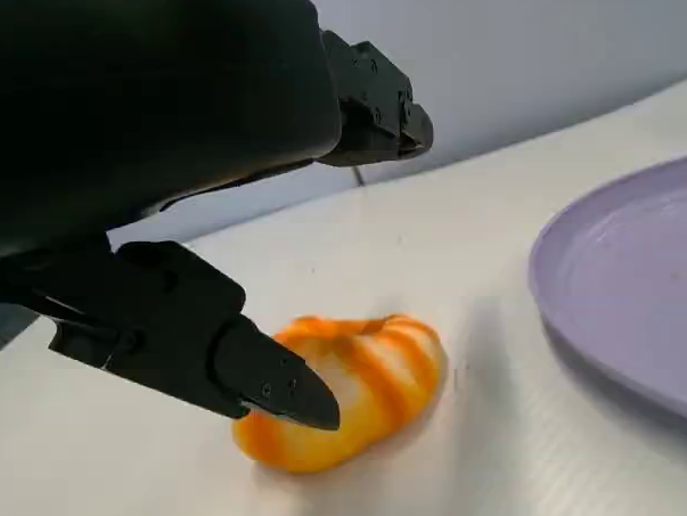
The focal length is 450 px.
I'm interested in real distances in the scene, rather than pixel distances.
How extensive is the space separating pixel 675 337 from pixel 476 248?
5.61 inches

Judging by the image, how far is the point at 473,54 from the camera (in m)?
0.42

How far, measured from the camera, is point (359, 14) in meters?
0.41

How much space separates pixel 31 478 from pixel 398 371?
0.25 metres

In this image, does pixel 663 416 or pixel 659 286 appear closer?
pixel 663 416

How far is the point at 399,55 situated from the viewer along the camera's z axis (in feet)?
1.40

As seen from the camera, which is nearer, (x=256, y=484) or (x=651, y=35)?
(x=256, y=484)

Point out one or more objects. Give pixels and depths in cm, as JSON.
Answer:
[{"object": "plate", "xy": [638, 281], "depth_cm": 21.5}, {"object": "bread", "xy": [370, 373], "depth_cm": 18.9}]

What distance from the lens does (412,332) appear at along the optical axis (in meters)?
0.21

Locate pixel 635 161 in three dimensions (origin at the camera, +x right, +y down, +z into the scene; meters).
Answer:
(0.220, -0.073, 0.334)

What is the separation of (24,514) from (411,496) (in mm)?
224

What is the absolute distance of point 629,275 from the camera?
8.68 inches

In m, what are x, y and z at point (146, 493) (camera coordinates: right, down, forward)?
(-0.101, 0.121, 0.227)

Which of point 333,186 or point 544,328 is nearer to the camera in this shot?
point 544,328

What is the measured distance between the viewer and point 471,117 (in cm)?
45.7

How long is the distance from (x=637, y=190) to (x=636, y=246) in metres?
0.04

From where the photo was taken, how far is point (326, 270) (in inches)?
14.53

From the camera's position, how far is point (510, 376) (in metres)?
0.21
